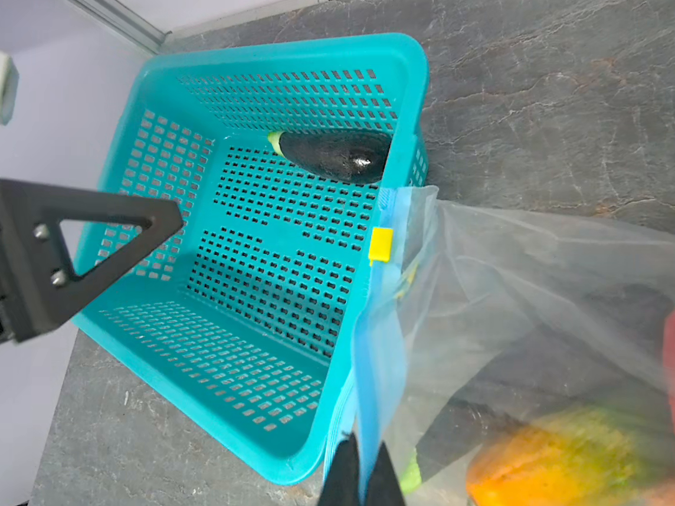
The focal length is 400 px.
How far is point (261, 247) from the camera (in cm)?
41.8
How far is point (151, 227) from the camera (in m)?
0.215
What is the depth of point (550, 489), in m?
0.227
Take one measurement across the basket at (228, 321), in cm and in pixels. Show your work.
True span ≈ 25.9 cm
Edge pixels: (183, 412), (308, 41)
Span in the image = √((308 − 183)² + (412 − 41)²) = 391 px
